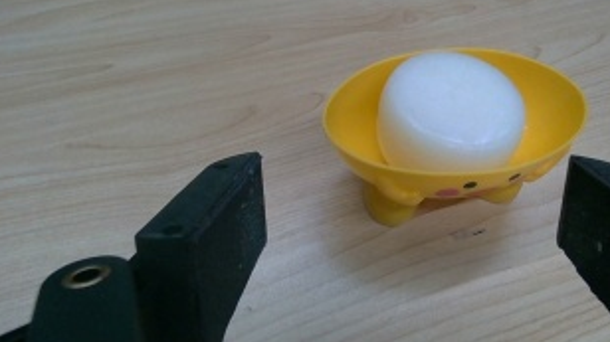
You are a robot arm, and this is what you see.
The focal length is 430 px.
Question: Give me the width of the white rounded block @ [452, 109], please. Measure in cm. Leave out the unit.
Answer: 6.4

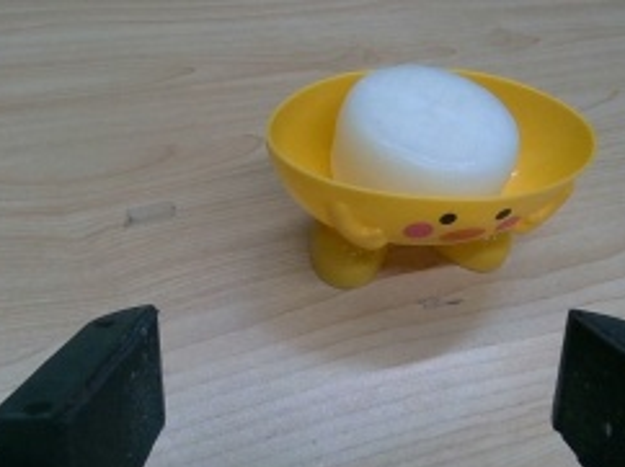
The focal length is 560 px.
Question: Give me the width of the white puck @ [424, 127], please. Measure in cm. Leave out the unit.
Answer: 6.3

